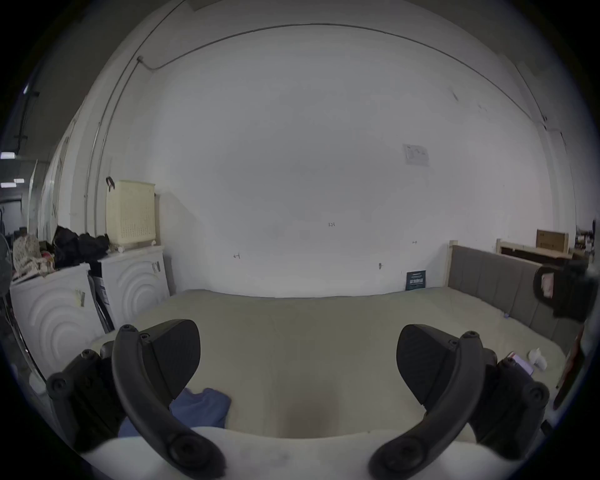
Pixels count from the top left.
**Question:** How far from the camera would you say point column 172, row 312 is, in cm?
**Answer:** 76.9

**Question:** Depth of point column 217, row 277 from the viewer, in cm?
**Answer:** 117.9

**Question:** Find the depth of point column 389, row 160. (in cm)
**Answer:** 104.1

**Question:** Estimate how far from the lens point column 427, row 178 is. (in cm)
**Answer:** 103.6

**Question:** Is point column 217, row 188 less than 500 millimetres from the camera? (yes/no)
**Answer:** No

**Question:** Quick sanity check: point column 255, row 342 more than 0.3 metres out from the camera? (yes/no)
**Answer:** Yes

